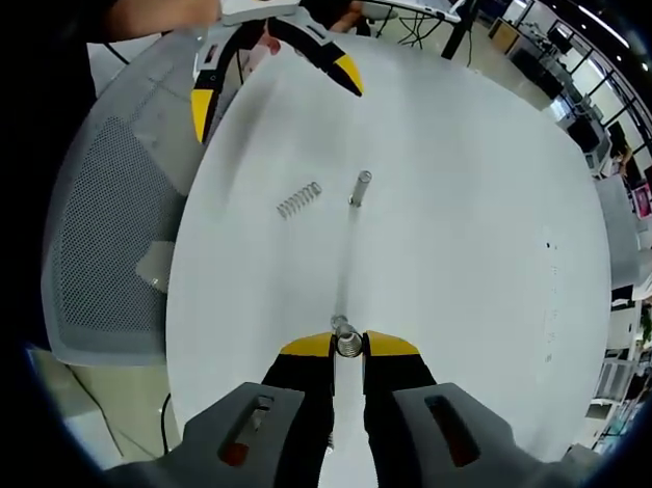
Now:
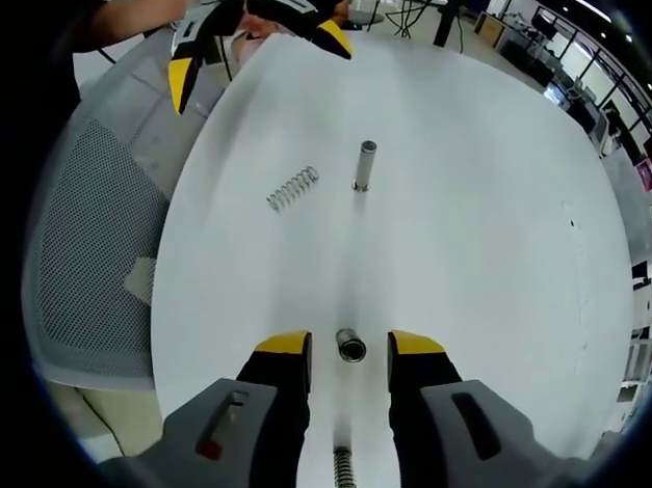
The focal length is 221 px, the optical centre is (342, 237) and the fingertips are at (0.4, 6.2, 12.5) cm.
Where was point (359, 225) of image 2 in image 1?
[354, 236]
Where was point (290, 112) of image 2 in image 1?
[299, 125]
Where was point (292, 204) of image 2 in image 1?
[298, 212]
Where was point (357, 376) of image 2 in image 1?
[337, 373]
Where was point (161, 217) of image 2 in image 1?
[176, 213]
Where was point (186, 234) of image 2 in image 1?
[202, 233]
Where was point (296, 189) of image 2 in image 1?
[302, 201]
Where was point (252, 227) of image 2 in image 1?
[262, 231]
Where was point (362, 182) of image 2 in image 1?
[357, 198]
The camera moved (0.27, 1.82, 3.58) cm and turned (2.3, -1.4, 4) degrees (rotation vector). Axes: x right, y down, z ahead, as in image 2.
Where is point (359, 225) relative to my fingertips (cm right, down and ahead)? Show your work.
Same point in image 1: (354, 236)
Lens distortion: small
Corrected for the turn = (354, 236) rotated by (-2.3, 1.4, -4) degrees = (360, 244)
Disparity in y = 244 - 225 = 19 px
Pixels from centre = 244 - 237 = 7 px
Depth = (focal length × move down - pixels from centre × move ahead) / disparity = (221 × 1.82 - 7 × 3.58) / 19 = (402.22 - 25.06) / 19 = 377.16 / 19 = 19.9 cm
Right of the camera = (x - centre x) × depth / focal length = (359 - 342) × 19.9 / 221 = 1.5 cm
Down from the camera = (y - centre y) × depth / focal length = (225 - 237) × 19.9 / 221 = -1.1 cm
From the fingertips = (right, down, depth) - fingertips = (1.5, -1.1, 19.9) - (0.4, 6.2, 12.5) = (1.1, -7.3, 7.4) cm
Between the fingers? no
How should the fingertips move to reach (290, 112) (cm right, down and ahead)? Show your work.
Same point in image 1: (299, 125)
Lens distortion: too large to triangulate
Depth ≈ 23.7 cm
Right of the camera ≈ -6.4 cm
Down from the camera ≈ -15.6 cm
From the fingertips = (right, down, depth) - fingertips = (-6.4, -15.6, 23.7) - (0.4, 6.2, 12.5) = (-6.8, -21.8, 11.2) cm
Between the fingers? no
